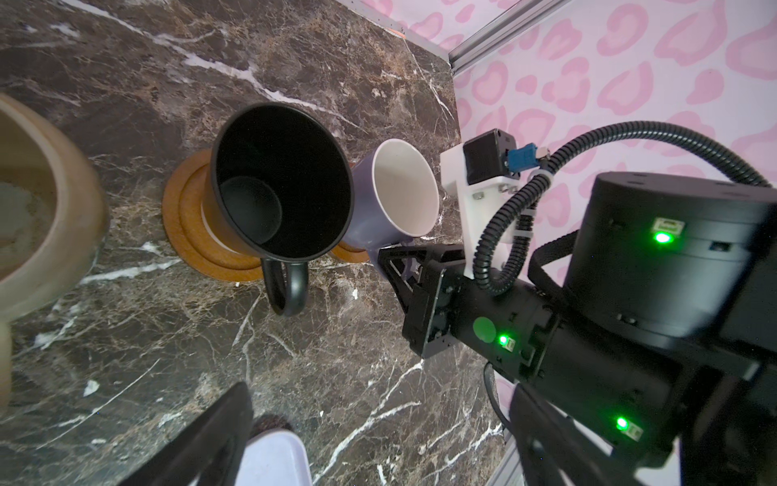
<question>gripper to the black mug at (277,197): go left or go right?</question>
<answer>Easy: left.</answer>
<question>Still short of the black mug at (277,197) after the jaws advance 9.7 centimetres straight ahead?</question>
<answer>Yes.</answer>
